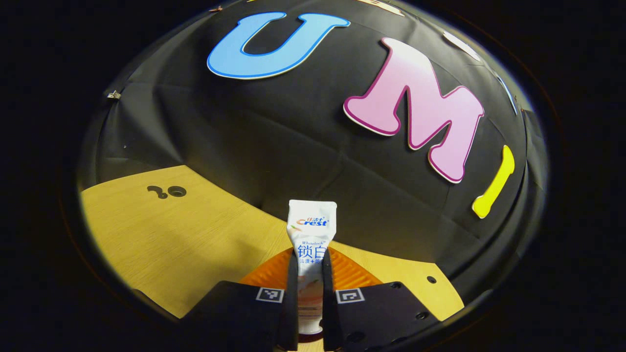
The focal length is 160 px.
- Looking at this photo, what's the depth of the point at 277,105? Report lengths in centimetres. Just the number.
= 25.7
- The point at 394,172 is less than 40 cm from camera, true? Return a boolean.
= true
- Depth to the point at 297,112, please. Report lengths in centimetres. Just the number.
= 25.9
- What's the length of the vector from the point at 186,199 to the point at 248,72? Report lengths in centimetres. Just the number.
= 33.8
